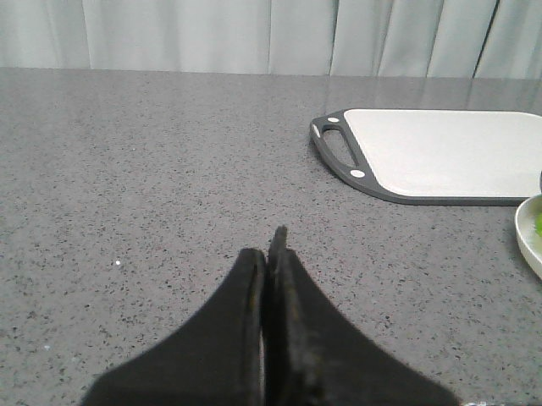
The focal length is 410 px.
Q1. Need the closer of the surface at <332, 282> and the surface at <413, 135> to the camera.
A1. Measured from the camera, the closer of the surface at <332, 282> and the surface at <413, 135> is the surface at <332, 282>.

Q2. distance from camera to the surface at <380, 208>?
A2. From where the picture was taken, the surface at <380, 208> is about 404 mm away.

Q3. What's the z-distance of the surface at <514, 271> from the camera?
A3. The z-distance from the camera to the surface at <514, 271> is 333 mm.

